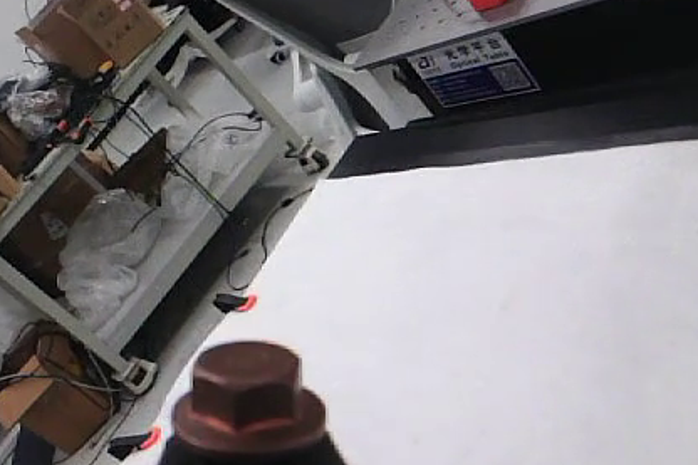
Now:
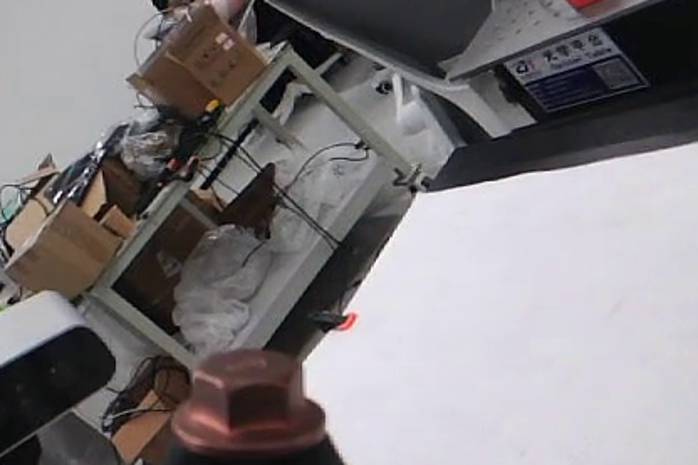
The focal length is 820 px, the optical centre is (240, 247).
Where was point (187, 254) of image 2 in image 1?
[73, 217]
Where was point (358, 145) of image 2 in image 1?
[251, 114]
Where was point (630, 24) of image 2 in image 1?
[527, 30]
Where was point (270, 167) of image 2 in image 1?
[163, 132]
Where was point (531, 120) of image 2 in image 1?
[427, 112]
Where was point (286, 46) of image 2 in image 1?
[184, 10]
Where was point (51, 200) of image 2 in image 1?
out of view
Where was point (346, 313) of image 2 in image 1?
[246, 294]
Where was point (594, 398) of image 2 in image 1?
[485, 391]
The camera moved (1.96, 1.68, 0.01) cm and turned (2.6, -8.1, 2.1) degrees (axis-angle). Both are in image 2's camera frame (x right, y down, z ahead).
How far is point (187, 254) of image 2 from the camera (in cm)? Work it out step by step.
Same point in image 1: (73, 217)
Lens distortion: small
Without the rotation = (73, 217) rotated by (-2.6, 8.1, -2.1) degrees = (191, 258)
Disparity in x = 191 − 187 = 4 px, too small to triangulate
Depth by eye ≈ 278.8 cm
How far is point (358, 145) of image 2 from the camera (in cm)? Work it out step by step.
Same point in image 1: (251, 114)
Lens distortion: small
Without the rotation = (251, 114) rotated by (-2.6, 8.1, -2.1) degrees = (363, 148)
Disparity in x = 363 − 358 = 5 px, too small to triangulate
Depth by eye ≈ 254.8 cm
